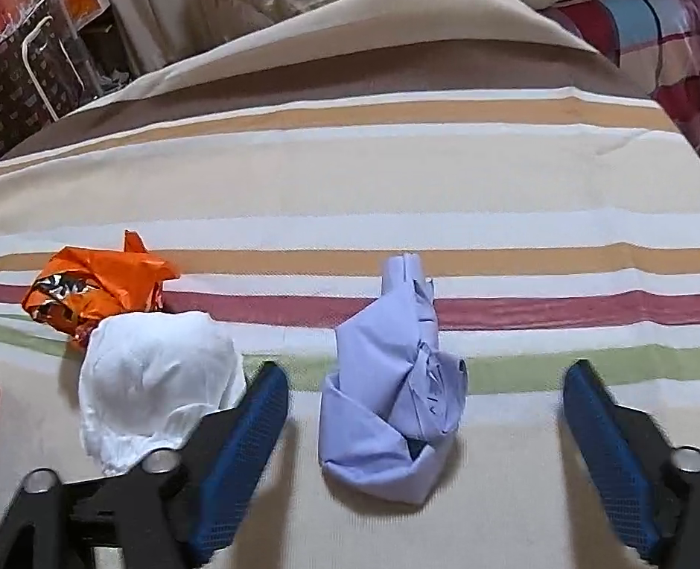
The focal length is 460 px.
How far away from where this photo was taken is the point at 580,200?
0.155m

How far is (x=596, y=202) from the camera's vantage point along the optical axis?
0.153m

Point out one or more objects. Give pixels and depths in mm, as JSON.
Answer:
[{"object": "white wad", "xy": [153, 375], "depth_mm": 111}, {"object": "lilac wad", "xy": [393, 411], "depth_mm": 106}]

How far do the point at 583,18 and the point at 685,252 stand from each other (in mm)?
280

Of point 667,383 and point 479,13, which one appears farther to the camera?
point 479,13

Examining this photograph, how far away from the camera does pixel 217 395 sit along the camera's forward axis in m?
0.119

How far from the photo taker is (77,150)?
25.7 centimetres

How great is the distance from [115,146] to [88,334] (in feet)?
0.541

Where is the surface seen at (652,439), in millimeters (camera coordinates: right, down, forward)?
(58, 32, 72)

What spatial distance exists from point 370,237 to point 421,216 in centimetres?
2.1

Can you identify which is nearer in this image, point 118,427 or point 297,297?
point 118,427

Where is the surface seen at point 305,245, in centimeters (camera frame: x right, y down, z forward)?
(-1.7, -1.4, 17.0)

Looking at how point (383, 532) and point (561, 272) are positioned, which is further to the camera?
point (561, 272)

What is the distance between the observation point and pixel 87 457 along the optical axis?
136 mm

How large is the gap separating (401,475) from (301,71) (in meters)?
0.212

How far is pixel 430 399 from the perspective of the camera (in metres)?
0.104

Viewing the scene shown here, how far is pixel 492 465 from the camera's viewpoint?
0.111m

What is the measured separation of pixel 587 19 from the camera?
30.2cm
